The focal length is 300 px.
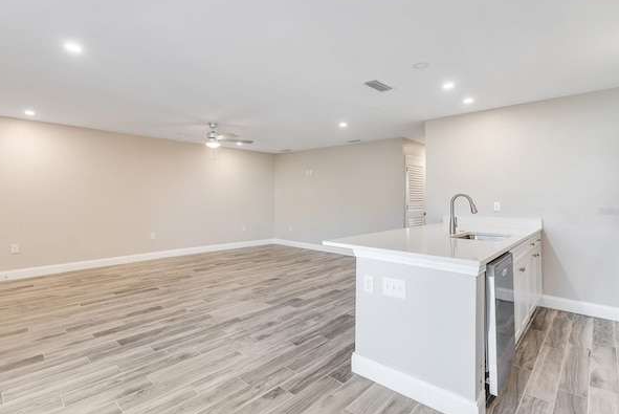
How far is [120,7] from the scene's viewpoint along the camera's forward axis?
195 cm

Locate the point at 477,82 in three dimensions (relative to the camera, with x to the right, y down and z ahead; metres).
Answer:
(1.73, -1.28, 3.18)

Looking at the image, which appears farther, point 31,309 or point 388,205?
point 388,205

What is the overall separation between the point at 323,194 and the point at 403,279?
17.8ft

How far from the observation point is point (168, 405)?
6.01ft

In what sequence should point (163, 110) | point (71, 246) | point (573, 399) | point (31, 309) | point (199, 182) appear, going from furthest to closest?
1. point (199, 182)
2. point (71, 246)
3. point (163, 110)
4. point (31, 309)
5. point (573, 399)

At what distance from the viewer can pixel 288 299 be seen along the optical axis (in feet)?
12.5

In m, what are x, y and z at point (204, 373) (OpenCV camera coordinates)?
(-0.77, 1.23, 2.18)

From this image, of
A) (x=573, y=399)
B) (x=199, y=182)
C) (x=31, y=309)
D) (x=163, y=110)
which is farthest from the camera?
(x=199, y=182)

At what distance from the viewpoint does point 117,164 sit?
5663 mm

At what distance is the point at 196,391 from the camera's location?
1.97m

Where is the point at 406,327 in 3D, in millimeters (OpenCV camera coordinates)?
(633, 787, 1972)

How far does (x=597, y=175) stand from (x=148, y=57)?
15.5 feet

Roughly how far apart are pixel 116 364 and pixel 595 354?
12.6 ft

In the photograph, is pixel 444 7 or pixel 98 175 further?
pixel 98 175

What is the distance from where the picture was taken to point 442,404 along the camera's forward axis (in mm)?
1814

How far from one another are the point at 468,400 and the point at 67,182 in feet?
20.6

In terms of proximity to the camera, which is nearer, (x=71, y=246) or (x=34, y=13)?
(x=34, y=13)

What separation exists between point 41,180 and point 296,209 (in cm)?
512

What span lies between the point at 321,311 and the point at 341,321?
0.33m

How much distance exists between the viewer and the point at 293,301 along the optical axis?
3.72 meters

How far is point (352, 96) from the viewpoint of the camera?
368cm

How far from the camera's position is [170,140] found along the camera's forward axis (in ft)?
20.9
